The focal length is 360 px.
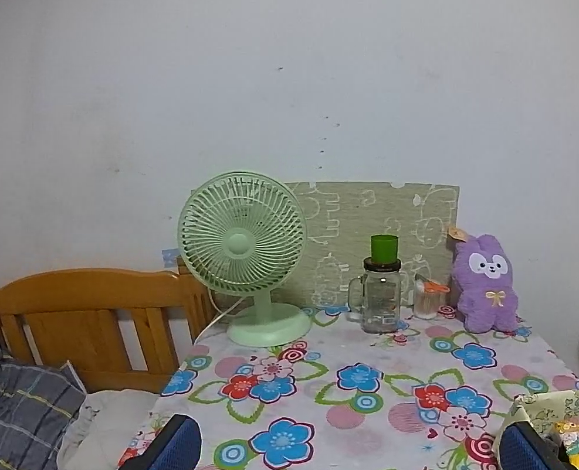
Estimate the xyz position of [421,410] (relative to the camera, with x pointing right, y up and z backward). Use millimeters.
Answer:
(182, -242, -436)

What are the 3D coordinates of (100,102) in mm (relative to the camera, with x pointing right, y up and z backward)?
(-485, 360, -792)

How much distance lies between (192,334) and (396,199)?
570mm

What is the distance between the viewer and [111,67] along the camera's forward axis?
2.526 ft

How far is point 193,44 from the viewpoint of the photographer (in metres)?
0.743

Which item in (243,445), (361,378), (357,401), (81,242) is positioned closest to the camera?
(243,445)

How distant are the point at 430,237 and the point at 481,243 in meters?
0.118

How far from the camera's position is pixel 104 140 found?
812 millimetres

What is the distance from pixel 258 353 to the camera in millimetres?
636

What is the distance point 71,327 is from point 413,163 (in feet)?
3.294

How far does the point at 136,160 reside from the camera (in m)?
0.812

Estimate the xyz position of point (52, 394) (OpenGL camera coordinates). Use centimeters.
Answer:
(-67.5, -37.7, -76.8)

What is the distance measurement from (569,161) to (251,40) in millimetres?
792

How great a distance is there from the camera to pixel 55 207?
33.88 inches

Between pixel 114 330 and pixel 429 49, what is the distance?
1.036m

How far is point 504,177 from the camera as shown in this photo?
28.21 inches

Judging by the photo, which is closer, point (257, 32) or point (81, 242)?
point (257, 32)

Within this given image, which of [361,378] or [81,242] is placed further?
[81,242]

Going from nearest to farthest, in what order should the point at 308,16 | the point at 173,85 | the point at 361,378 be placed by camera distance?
the point at 361,378 < the point at 308,16 < the point at 173,85

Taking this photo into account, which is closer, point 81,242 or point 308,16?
point 308,16

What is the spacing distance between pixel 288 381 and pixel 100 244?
0.633m

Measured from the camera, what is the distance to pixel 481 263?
2.217ft

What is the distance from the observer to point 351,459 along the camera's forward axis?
363 mm
